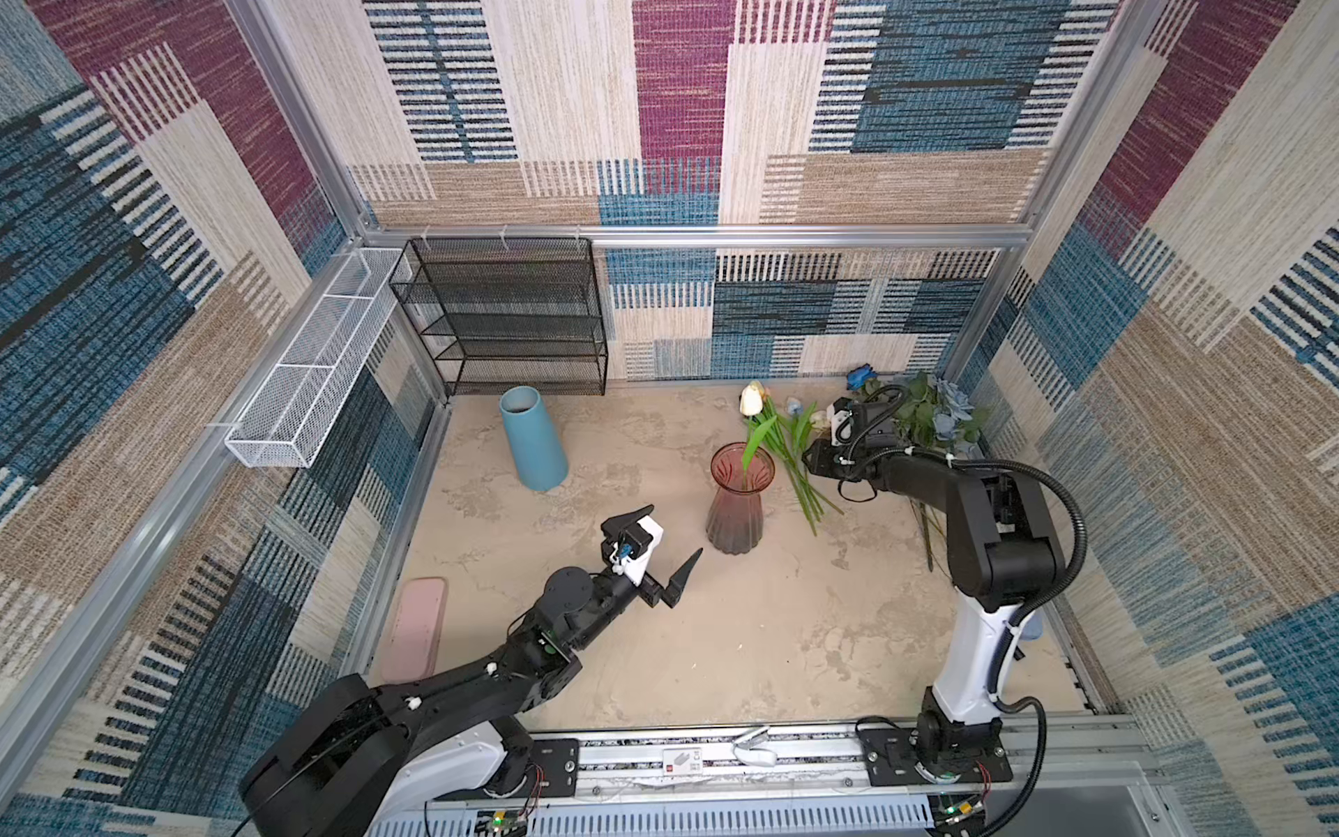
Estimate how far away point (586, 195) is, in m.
0.930
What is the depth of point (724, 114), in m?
0.830
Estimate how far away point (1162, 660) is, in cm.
73.9
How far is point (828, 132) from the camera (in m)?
0.856
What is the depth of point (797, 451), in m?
1.078
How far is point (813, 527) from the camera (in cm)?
99.7
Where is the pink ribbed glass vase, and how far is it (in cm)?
(734, 526), 101.7 cm
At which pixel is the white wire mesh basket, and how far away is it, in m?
(290, 422), 0.714 m
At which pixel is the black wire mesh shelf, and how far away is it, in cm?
(494, 317), 112.9 cm
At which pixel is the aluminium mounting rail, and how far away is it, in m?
(1091, 762), 0.758 m
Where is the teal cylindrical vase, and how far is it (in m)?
(538, 455), 0.974 m
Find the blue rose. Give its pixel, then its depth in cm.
(856, 379), 119.0 cm
